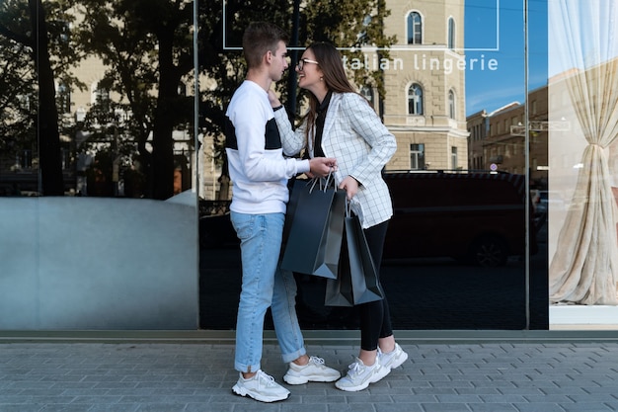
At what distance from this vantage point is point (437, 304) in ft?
16.3

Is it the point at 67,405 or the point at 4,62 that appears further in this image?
the point at 4,62

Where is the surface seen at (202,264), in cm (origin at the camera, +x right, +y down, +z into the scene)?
(-79, 43, 496)

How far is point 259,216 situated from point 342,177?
1.72 feet

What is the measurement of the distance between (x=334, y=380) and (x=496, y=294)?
5.25ft

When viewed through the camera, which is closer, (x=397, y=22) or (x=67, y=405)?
(x=67, y=405)

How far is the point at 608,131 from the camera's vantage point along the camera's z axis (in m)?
5.04

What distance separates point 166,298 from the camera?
16.5ft

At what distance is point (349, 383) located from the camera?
151 inches

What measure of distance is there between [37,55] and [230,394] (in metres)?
3.02

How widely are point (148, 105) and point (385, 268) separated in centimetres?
215

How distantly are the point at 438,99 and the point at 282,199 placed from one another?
1.73m

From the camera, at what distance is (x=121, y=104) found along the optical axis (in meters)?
5.04

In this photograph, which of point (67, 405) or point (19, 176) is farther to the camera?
point (19, 176)

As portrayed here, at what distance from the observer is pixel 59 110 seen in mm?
5070

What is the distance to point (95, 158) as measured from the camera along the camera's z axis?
505cm

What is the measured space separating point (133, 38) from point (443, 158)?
8.15 feet

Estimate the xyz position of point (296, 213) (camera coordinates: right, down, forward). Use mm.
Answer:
(-68, 44, 3686)

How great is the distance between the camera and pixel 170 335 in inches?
196

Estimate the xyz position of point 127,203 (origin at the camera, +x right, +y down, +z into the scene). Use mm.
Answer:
(-1364, -22, 5023)

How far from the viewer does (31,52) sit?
199 inches
